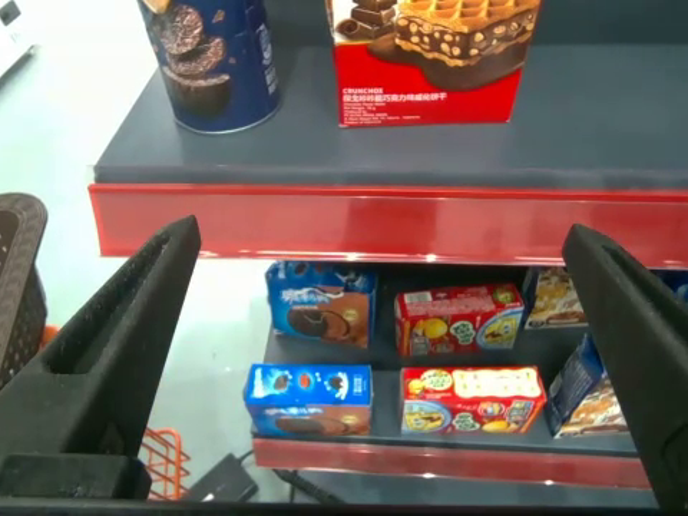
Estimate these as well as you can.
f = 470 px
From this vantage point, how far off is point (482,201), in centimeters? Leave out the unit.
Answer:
22.4
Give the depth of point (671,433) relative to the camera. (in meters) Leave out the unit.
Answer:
0.084
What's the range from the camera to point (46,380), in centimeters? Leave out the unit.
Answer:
7.7
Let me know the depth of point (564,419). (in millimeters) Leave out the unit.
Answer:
467
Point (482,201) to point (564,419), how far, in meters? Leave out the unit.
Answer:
0.345
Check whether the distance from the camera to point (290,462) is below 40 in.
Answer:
Yes
